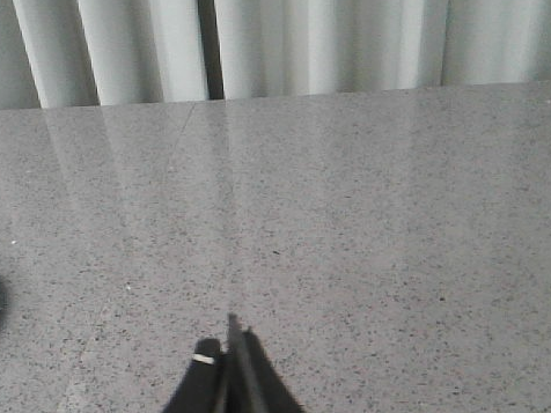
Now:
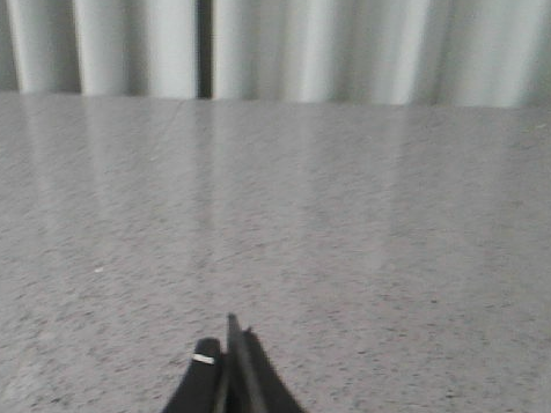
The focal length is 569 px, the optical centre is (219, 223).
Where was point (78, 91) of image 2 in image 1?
[93, 103]
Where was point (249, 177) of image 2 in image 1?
[263, 181]
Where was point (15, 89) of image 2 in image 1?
[35, 106]
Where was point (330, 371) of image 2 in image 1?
[346, 374]
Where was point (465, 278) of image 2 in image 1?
[472, 272]
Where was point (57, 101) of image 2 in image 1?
[75, 115]
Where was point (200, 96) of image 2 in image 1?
[211, 98]
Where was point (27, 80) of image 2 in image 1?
[43, 95]
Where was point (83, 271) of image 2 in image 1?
[115, 289]
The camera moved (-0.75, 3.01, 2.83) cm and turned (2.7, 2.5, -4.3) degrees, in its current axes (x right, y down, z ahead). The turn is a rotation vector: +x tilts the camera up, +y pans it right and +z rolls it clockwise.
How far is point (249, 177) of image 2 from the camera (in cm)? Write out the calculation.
Same point in image 1: (263, 181)
Lens distortion: small
Without the rotation = (263, 181) rotated by (-2.7, -2.5, 4.3) degrees = (240, 210)
Shift in y = 210 - 177 = 33 px
Pixels from centre = 210 - 223 = -13 px
Depth = (focal length · move down - pixels from centre · move ahead) / shift = (569 · 3.01 - (-13) · 2.83) / 33 = (1712.69 - (-36.79)) / 33 = 1749.48 / 33 = 53.0 cm
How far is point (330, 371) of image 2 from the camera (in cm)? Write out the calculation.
Same point in image 1: (346, 374)
Lens distortion: small
Without the rotation = (346, 374) rotated by (-2.7, -2.5, 4.3) degrees = (309, 410)
Shift in y = 410 - 371 = 39 px
Pixels from centre = 410 - 223 = 187 px
Depth = (focal length · move down - pixels from centre · move ahead) / shift = (569 · 3.01 - 187 · 2.83) / 39 = (1712.69 - 529.21) / 39 = 1183.48 / 39 = 30.3 cm
